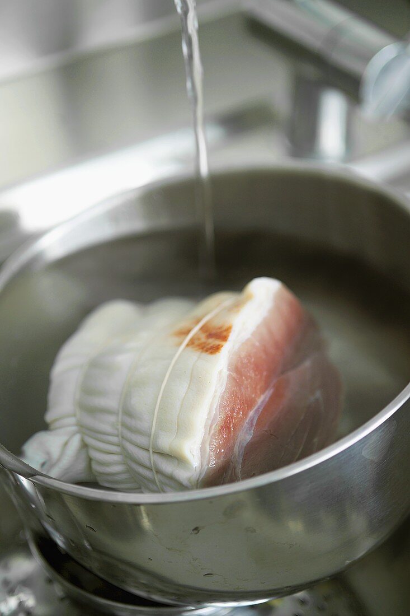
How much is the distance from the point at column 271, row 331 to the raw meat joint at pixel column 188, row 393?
The distance separating the point at column 271, row 331 and the raw meat joint at pixel column 188, row 393 is roughly 72 mm.
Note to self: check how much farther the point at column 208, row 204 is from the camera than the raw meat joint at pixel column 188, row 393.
The depth of the point at column 208, row 204 exceeds that of the raw meat joint at pixel column 188, row 393 by 133 mm.
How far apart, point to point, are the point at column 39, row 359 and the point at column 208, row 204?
Going straight from the point at column 39, row 359 to the point at column 208, row 204 covers 141 mm.
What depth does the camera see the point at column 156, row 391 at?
The distance between the lens and the point at column 156, row 391 is 527 mm.
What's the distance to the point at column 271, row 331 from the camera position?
The point at column 271, row 331 lies at roughly 565 mm from the camera.
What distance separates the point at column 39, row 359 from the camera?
The point at column 39, row 359 is at a depth of 619 mm.
